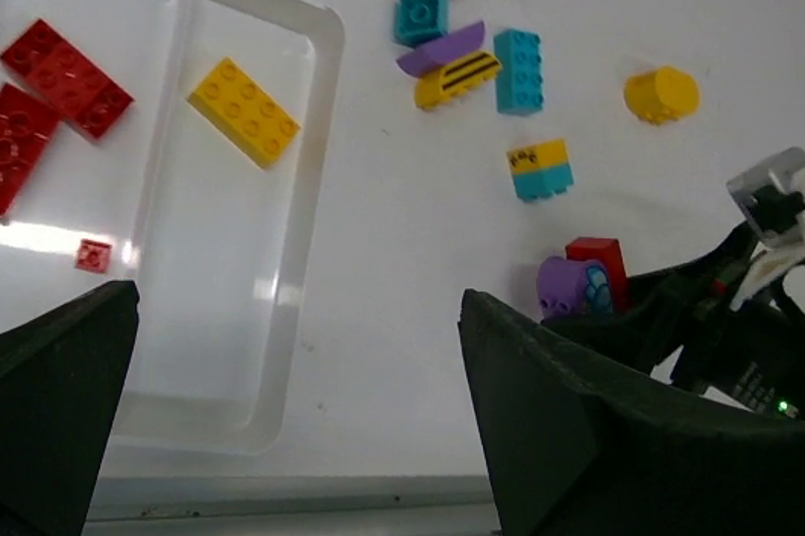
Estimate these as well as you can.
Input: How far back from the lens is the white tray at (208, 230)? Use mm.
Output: Depth: 364 millimetres.
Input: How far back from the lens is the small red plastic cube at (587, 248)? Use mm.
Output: Depth: 436 millimetres.
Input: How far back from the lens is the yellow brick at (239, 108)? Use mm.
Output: Depth: 355 millimetres.
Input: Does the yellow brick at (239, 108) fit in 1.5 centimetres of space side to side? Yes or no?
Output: no
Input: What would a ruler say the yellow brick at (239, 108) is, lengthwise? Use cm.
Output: About 6.1 centimetres, I think.
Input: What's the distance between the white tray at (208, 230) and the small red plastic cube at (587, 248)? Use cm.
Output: Approximately 27.3 centimetres.
